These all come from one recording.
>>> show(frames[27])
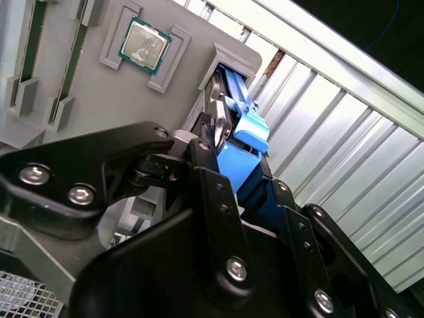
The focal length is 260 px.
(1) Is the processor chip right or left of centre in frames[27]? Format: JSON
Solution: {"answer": "left"}
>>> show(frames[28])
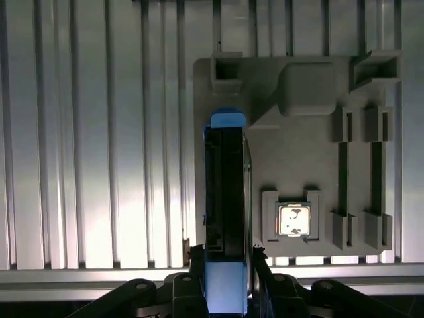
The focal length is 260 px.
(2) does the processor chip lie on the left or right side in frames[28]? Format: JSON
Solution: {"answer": "right"}
